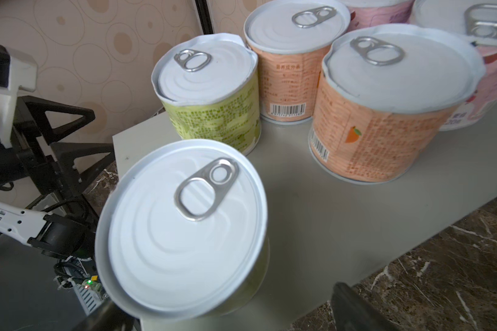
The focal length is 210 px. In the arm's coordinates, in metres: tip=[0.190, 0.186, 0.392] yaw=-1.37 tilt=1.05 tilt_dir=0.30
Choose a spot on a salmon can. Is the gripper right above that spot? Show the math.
Salmon can: pixel (401, 72)
Spot straight below the gripper: (231, 295)
Gap right in the picture: about 0.099 m
Gap up in the picture: about 0.095 m
Picture right, in the arm's axes = (cos(yaw), sin(yaw)) = (cos(-1.37), sin(-1.37)) = (0.199, -0.980)
Picture up, in the arm's axes = (-sin(yaw), cos(yaw)) = (0.980, 0.199)
Move = gap right * picture right + gap up * picture up = 0.099 * (0.199, -0.980) + 0.095 * (0.980, 0.199) = (0.113, -0.078) m
New position = tip + move = (0.190, 0.186) + (0.113, -0.078) = (0.303, 0.108) m
Distance to move = sqrt(0.113^2 + (-0.078)^2) = 0.137 m
Lined up (within 0.02 m)? 0.137 >= 0.02, so no
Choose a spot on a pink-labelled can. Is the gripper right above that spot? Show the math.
Pink-labelled can: pixel (454, 15)
Spot straight below the gripper: (231, 295)
Gap right in the picture: about 0.147 m
Gap up in the picture: about 0.139 m
Picture right, in the arm's axes = (cos(yaw), sin(yaw)) = (cos(-1.37), sin(-1.37)) = (0.199, -0.980)
Picture up, in the arm's axes = (-sin(yaw), cos(yaw)) = (0.980, 0.199)
Move = gap right * picture right + gap up * picture up = 0.147 * (0.199, -0.980) + 0.139 * (0.980, 0.199) = (0.165, -0.116) m
New position = tip + move = (0.190, 0.186) + (0.165, -0.116) = (0.355, 0.070) m
Distance to move = sqrt(0.165^2 + (-0.116)^2) = 0.202 m
Lined up (within 0.02 m)? 0.202 >= 0.02, so no
